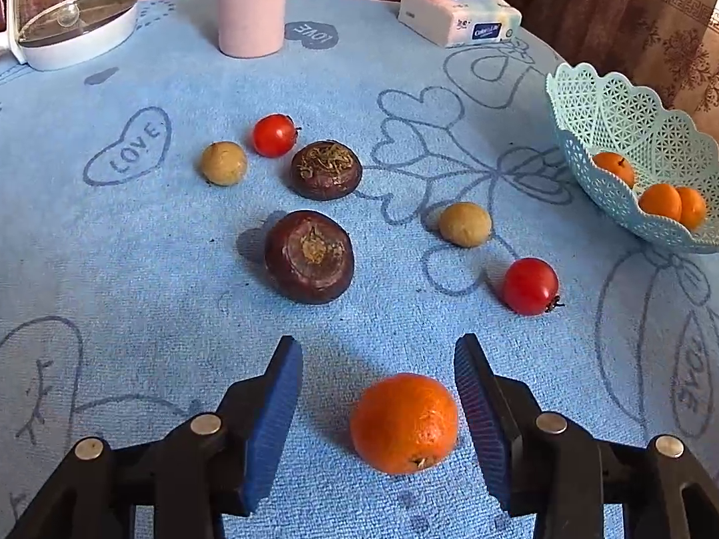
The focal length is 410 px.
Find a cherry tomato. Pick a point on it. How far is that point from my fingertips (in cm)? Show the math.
Where the fingertips would meet: at (377, 346), depth ~ 13.1 cm
Cherry tomato: at (532, 285), depth ~ 18.9 cm
Forward = object depth - fingertip depth = 18.9 - 13.1 = 5.8 cm
Right of the fingertips ~ 7.5 cm
Down from the fingertips ~ -1.3 cm
Straight-line distance = sqrt(forward**2 + right**2 + down**2) = sqrt(5.8**2 + 7.5**2 + (-1.3)**2) = 9.6 cm
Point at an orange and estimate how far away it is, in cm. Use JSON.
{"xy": [402, 424], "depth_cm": 11.3}
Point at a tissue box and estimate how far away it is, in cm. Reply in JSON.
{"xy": [465, 18], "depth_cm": 39.6}
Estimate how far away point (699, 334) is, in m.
0.21
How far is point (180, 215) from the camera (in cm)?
20.6
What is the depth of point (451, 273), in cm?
21.1
